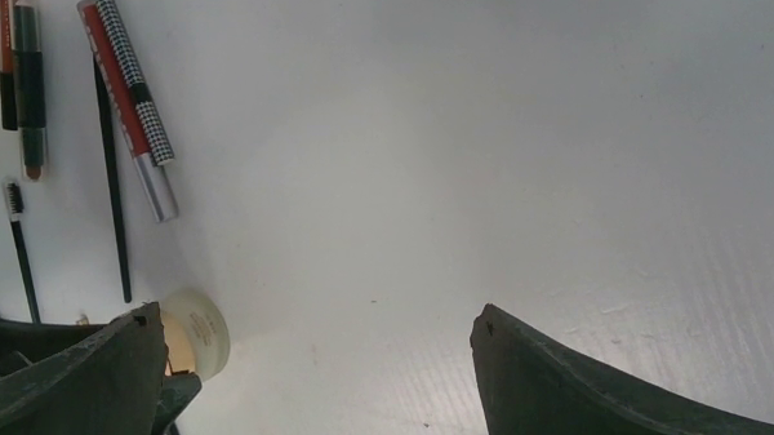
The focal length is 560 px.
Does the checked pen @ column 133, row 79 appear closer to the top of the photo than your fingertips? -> yes
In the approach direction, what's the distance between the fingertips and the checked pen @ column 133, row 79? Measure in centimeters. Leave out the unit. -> 18.6
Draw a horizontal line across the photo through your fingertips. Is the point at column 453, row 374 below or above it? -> below
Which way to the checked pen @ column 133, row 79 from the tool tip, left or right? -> left
